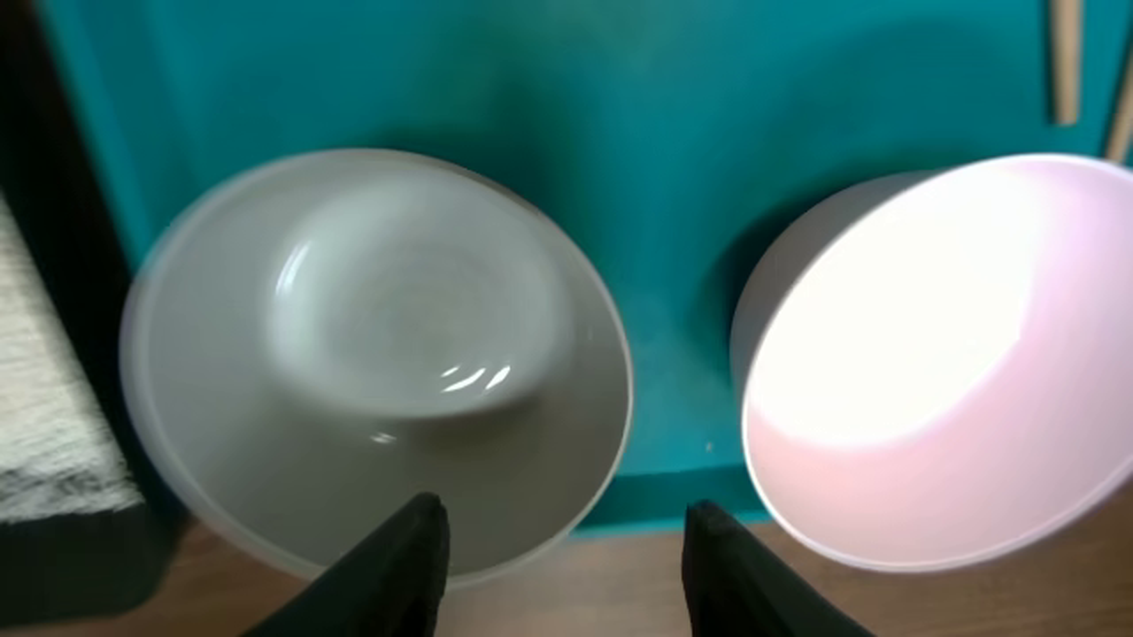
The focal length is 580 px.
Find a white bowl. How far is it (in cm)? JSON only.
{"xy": [376, 353], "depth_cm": 18.6}
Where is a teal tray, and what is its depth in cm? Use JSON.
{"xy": [675, 117], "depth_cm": 16.7}
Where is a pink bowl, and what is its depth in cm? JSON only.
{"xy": [933, 324], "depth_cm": 18.8}
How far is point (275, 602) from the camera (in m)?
0.232
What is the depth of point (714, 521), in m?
0.082
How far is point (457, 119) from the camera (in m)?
0.164
